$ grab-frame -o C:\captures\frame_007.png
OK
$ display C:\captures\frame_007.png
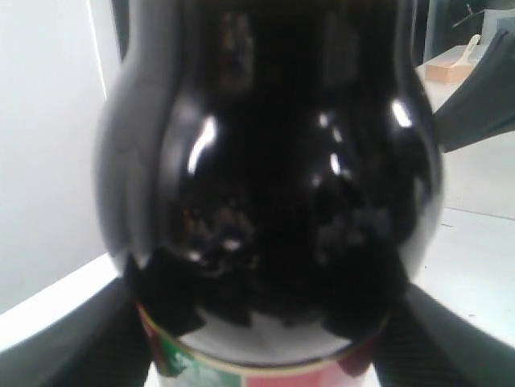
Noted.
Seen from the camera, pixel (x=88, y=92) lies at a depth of 36 inches.
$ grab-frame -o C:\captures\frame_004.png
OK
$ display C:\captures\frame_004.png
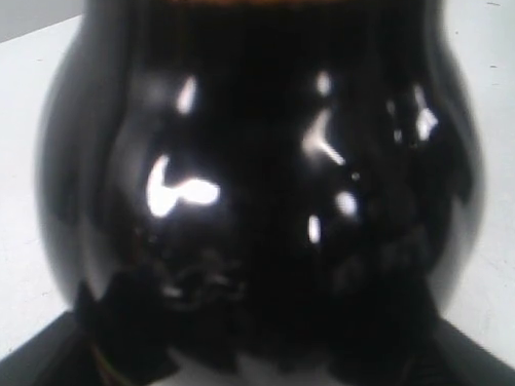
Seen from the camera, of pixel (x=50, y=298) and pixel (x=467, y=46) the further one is pixel (x=467, y=46).
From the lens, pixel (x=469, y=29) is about 21 inches away.
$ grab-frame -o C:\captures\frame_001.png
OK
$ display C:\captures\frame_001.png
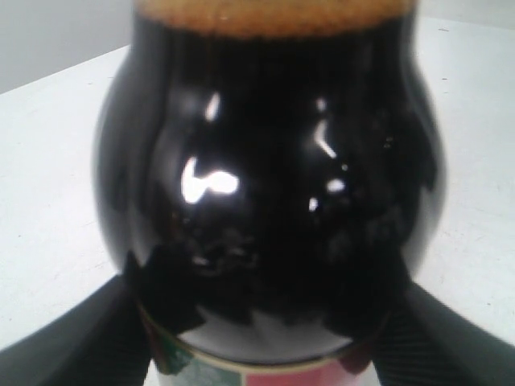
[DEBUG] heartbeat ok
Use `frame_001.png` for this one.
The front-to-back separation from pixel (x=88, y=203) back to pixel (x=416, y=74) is 6 inches.
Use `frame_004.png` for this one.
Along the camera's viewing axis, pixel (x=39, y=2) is 21 inches out.
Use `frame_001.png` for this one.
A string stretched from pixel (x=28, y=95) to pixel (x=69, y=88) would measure 2 inches.
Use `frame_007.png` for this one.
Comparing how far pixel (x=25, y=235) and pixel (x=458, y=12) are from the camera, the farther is pixel (x=458, y=12).
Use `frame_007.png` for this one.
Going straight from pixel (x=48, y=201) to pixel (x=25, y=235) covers 3 inches.
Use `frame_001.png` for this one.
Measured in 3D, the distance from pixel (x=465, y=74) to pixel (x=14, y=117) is 20 inches.
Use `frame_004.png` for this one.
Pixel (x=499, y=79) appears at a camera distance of 17 inches.
